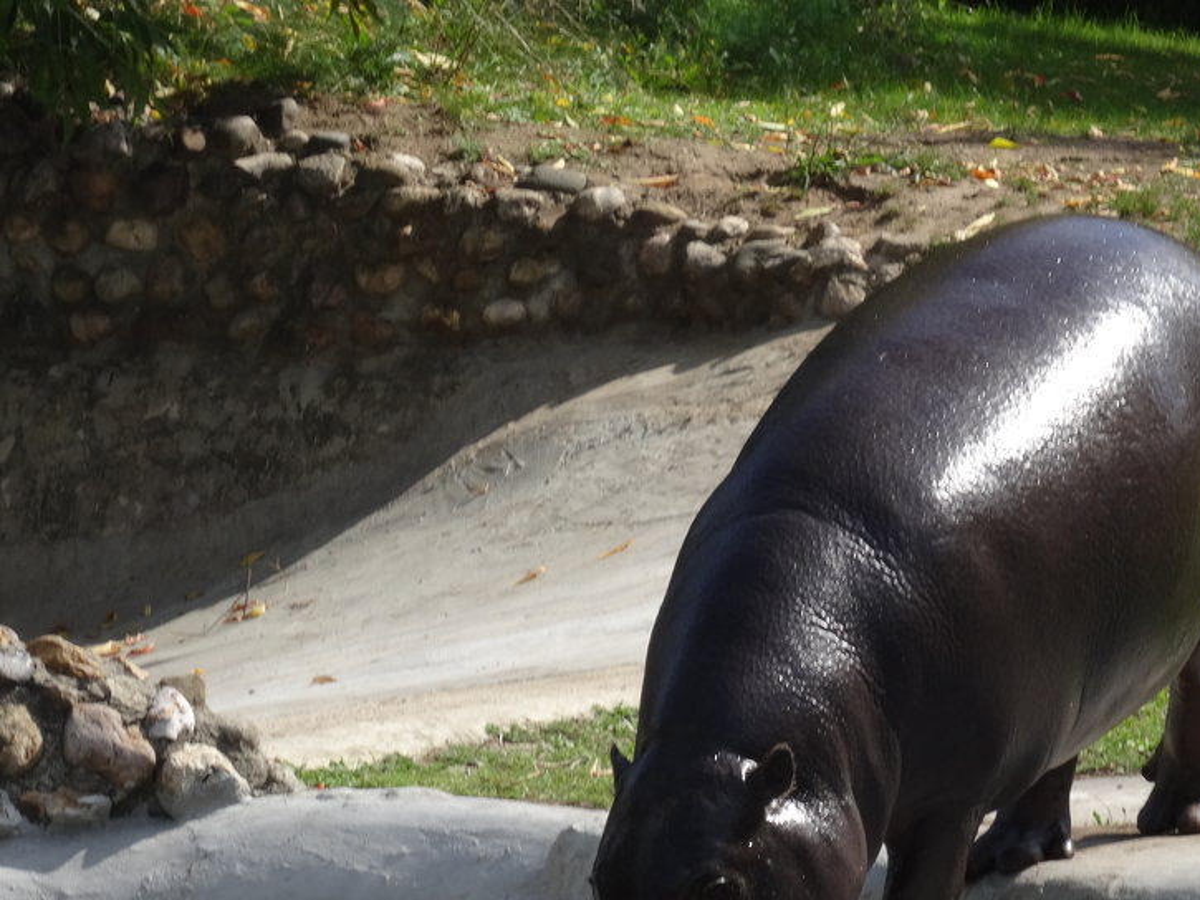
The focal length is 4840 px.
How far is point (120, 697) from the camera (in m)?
11.062
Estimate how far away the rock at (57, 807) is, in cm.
1078.1
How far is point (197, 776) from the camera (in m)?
10.953
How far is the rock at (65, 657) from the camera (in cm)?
1089.8
